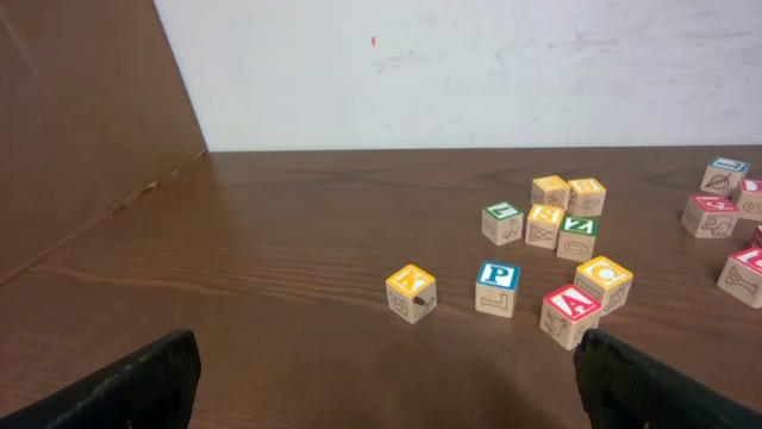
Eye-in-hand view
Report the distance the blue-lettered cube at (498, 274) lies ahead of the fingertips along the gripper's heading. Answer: 18.6 centimetres in the pointing direction.
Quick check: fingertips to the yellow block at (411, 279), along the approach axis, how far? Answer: Around 19.0 centimetres to go.
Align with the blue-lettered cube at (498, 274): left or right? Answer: Should be right.
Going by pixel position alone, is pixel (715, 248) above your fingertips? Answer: Yes.
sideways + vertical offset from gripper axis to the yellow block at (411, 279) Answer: Move the gripper 2.2 centimetres right and 11.4 centimetres down.
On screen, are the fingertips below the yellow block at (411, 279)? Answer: Yes.
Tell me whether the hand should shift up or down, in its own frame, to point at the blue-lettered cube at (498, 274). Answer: Move down.
